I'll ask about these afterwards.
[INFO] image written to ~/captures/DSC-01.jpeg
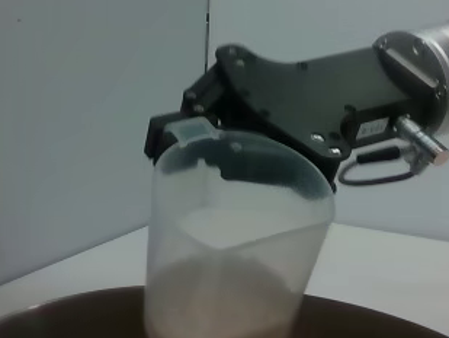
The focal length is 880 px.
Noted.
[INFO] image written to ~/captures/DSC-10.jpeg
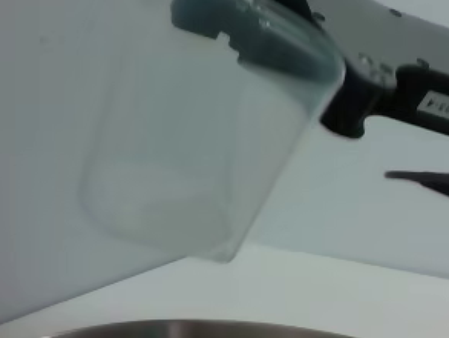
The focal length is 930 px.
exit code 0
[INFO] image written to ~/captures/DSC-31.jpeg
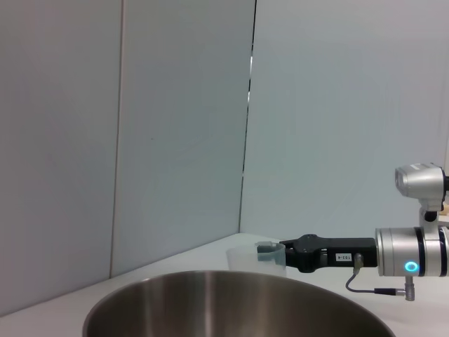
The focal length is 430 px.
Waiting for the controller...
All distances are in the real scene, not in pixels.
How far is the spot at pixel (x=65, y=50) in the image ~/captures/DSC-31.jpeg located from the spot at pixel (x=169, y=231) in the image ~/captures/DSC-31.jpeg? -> 13.7 in
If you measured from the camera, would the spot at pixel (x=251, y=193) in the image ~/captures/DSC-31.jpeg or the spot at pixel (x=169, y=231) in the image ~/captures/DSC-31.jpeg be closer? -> The spot at pixel (x=169, y=231) in the image ~/captures/DSC-31.jpeg
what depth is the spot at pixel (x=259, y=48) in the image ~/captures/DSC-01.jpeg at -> 37.3 in
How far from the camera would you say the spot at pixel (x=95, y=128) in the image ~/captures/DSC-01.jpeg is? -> 30.7 in
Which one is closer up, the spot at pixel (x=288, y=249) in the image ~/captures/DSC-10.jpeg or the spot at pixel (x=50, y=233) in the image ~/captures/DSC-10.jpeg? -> The spot at pixel (x=50, y=233) in the image ~/captures/DSC-10.jpeg
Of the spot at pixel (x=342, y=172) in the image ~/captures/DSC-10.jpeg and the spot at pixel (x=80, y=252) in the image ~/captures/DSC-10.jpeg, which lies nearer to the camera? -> The spot at pixel (x=80, y=252) in the image ~/captures/DSC-10.jpeg
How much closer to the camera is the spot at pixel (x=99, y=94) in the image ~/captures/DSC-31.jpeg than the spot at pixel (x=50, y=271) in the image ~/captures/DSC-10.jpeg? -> 5.4 in
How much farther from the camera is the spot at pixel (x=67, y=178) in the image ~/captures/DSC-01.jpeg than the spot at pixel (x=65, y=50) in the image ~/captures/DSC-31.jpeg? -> 8.9 in
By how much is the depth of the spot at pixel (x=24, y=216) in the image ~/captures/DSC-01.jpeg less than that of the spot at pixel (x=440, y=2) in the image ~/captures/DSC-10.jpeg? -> 7.0 in
